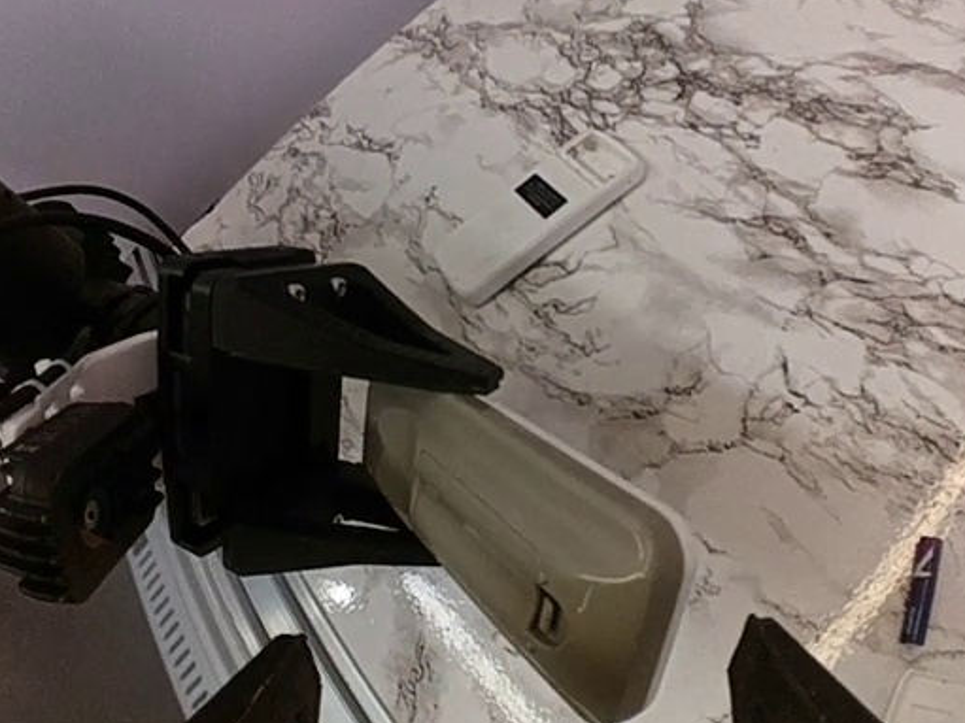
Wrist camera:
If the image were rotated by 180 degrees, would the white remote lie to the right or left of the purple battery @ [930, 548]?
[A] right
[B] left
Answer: [A]
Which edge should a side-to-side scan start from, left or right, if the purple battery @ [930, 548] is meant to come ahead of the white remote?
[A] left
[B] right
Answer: [B]
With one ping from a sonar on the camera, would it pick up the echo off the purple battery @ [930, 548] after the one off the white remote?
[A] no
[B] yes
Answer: [A]
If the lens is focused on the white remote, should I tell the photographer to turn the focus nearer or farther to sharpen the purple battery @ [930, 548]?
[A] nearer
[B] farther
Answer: [A]
